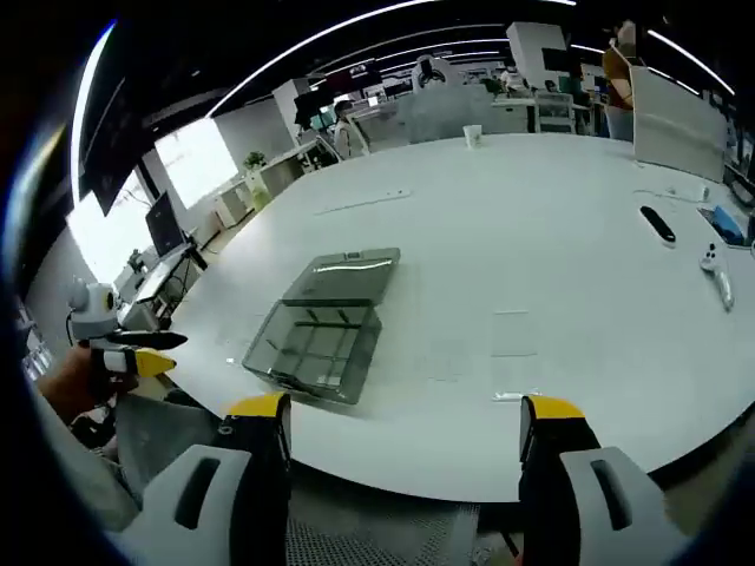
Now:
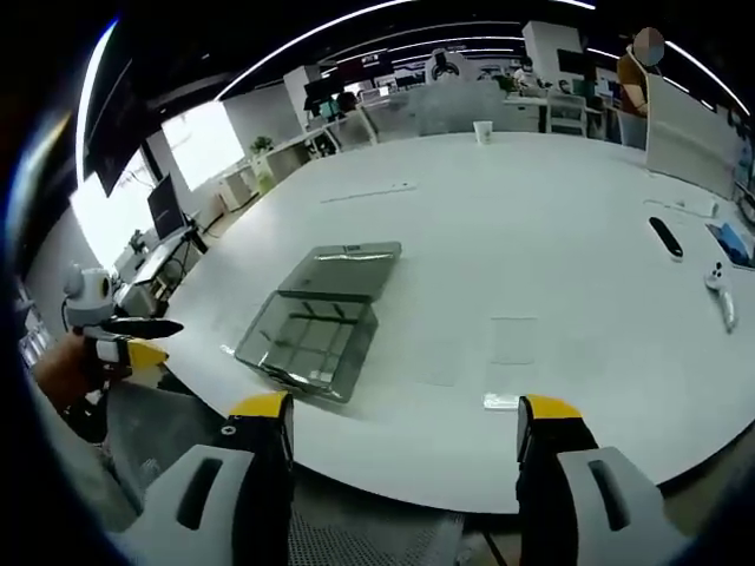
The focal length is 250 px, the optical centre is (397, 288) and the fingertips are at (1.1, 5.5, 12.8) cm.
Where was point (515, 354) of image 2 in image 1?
[516, 348]
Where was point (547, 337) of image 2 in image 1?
[547, 330]
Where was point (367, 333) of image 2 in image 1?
[372, 335]
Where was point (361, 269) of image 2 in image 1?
[362, 276]
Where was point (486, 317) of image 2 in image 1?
[487, 314]
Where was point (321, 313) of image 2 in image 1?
[325, 319]
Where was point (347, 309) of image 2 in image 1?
[351, 314]
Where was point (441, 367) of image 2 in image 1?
[446, 364]
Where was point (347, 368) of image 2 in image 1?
[354, 371]
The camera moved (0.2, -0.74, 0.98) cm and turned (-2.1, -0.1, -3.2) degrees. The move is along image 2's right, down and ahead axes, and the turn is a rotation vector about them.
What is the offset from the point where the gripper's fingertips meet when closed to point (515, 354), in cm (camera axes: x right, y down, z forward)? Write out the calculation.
In image 1: (516, 348)
Lens distortion: small
Without the rotation = (516, 348) rotated by (2.1, 0.1, 3.2) degrees = (512, 345)
Disparity in y = 345 - 354 = -9 px, too small to triangulate
Depth ~ 23.1 cm
Right of the camera ~ 12.2 cm
Down from the camera ~ 6.9 cm
From the fingertips = (right, down, depth) - fingertips = (12.2, 6.9, 23.1) - (1.1, 5.5, 12.8) = (11.1, 1.4, 10.3) cm
Between the fingers? no
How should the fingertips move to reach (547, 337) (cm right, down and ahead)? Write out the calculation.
In image 1: (547, 330)
Lens distortion: too large to triangulate
Depth ~ 23.2 cm
Right of the camera ~ 16.4 cm
Down from the camera ~ 5.4 cm
From the fingertips = (right, down, depth) - fingertips = (16.4, 5.4, 23.2) - (1.1, 5.5, 12.8) = (15.3, -0.1, 10.4) cm
Between the fingers? no
